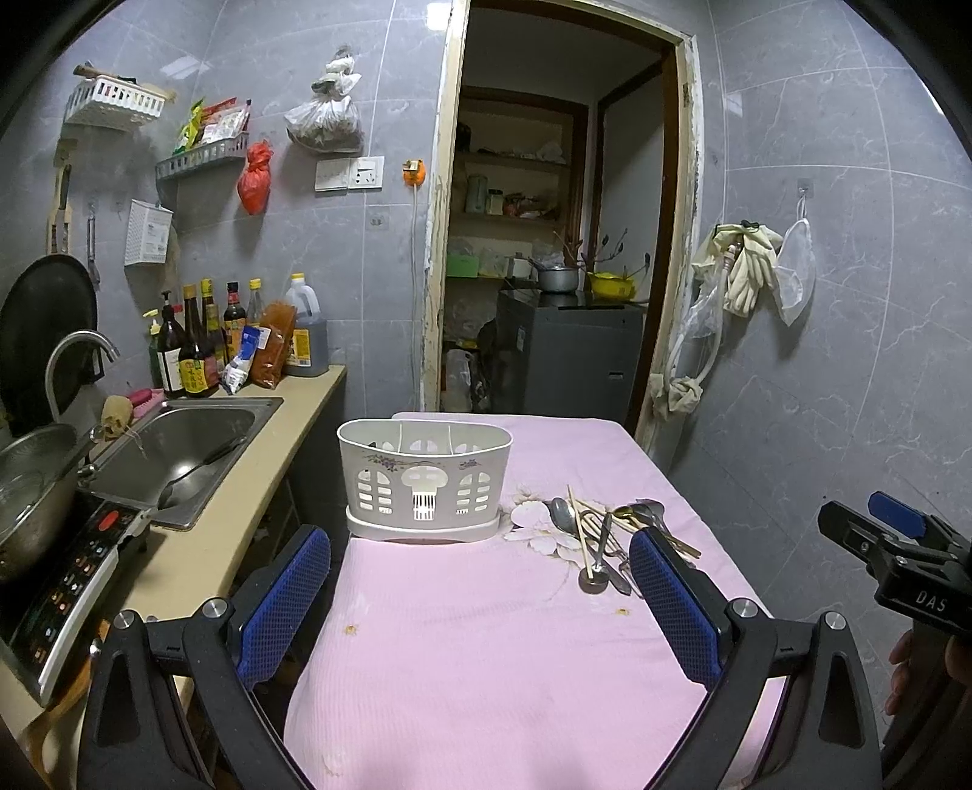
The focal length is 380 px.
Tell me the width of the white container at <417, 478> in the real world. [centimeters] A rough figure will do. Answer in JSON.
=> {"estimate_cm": 17}
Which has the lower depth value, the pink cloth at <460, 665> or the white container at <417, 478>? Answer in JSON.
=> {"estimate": "pink cloth"}
